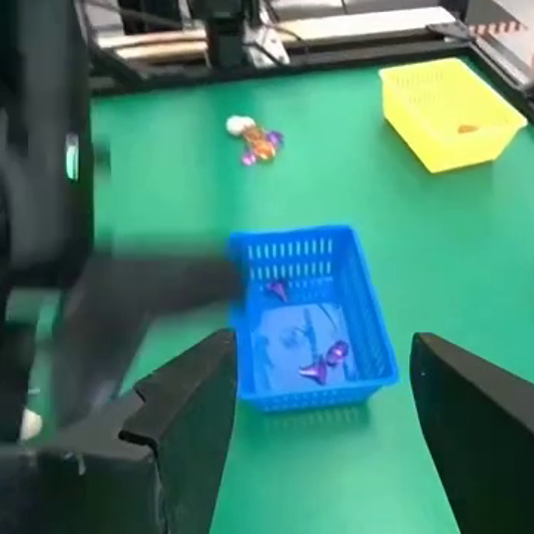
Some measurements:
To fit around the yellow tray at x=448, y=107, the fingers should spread 0.167 m.
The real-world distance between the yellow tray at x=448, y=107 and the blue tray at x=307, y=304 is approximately 0.374 m.
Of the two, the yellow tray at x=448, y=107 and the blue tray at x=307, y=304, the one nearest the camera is the blue tray.
